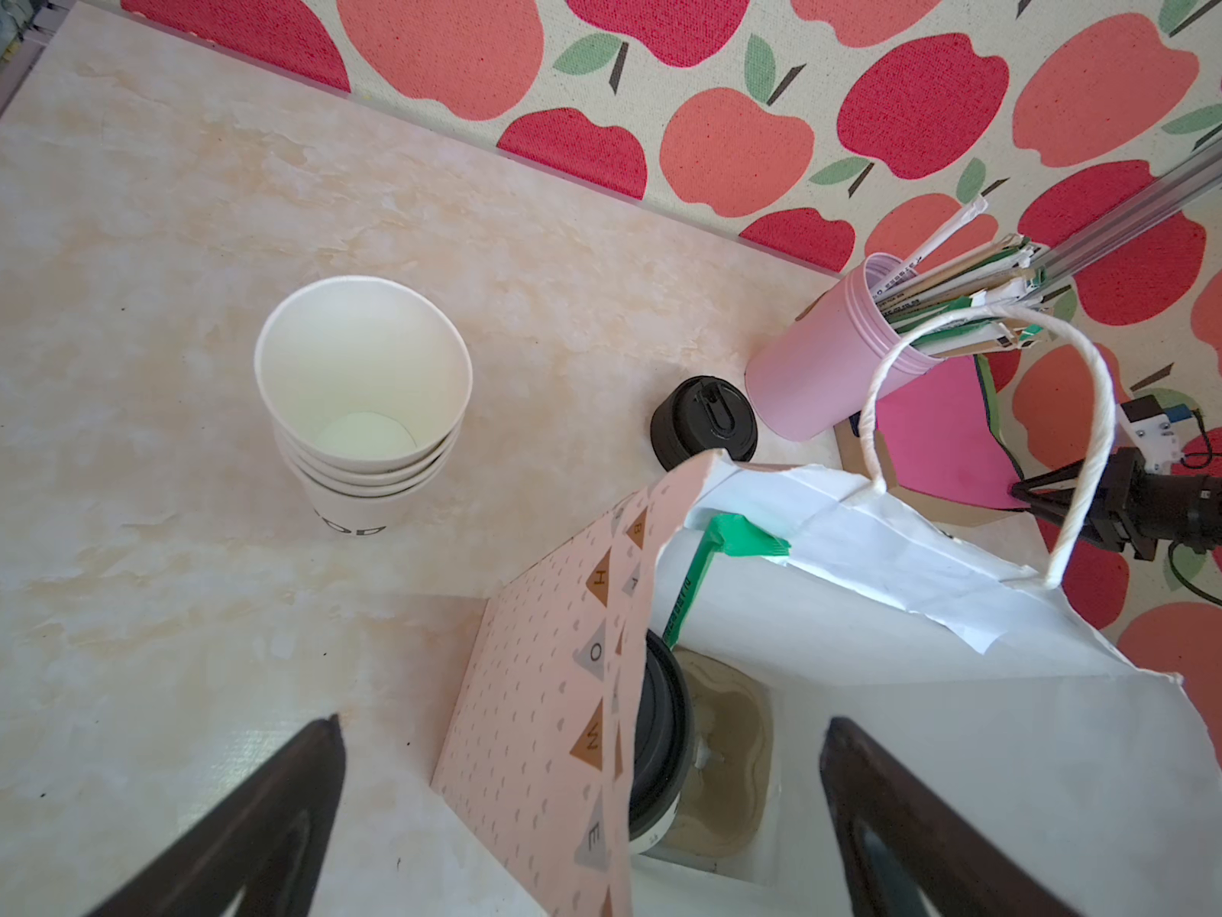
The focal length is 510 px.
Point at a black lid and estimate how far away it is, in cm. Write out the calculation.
Pixel: (706, 415)
Opposite edges: (650, 426), (754, 414)
Apparent span = √((754 - 650)² + (426 - 414)²) = 105 px
Physical span ≈ 9.1 cm
Distance = focal length · physical span / apparent span = 510 · 9.1 / 105 = 44.2 cm
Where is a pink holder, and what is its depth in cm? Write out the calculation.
Pixel: (808, 377)
Opposite edges: (807, 313), (869, 382)
Apparent span = √((869 - 807)² + (382 - 313)²) = 93 px
Physical span ≈ 8.1 cm
Distance = focal length · physical span / apparent span = 510 · 8.1 / 93 = 44.4 cm
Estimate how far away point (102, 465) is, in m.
0.304
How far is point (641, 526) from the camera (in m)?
0.154
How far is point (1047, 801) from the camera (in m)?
0.207
